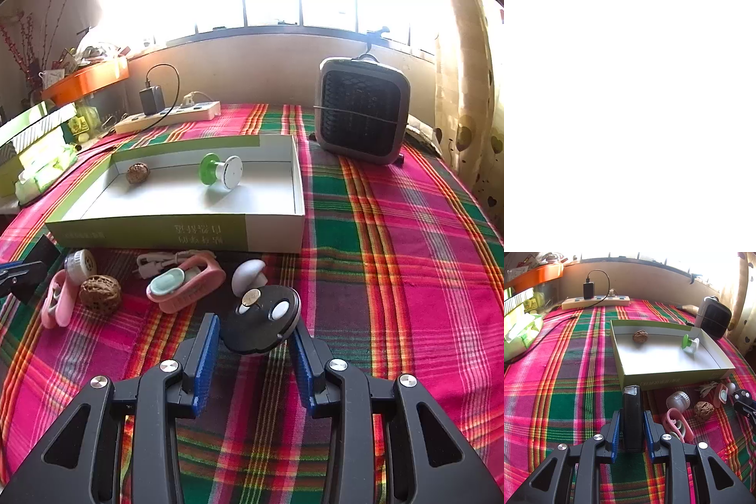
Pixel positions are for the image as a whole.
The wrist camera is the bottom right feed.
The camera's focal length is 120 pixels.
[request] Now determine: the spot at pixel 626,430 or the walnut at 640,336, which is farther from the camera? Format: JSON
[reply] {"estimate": "walnut at 640,336"}
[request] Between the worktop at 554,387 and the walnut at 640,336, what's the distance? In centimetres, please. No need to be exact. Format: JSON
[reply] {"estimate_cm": 17}
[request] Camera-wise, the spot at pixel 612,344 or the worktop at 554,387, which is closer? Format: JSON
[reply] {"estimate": "worktop at 554,387"}
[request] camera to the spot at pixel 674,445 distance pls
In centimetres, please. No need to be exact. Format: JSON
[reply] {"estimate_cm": 7}
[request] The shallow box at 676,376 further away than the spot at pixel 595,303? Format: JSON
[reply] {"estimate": false}
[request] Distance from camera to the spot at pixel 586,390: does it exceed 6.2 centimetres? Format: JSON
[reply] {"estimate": true}
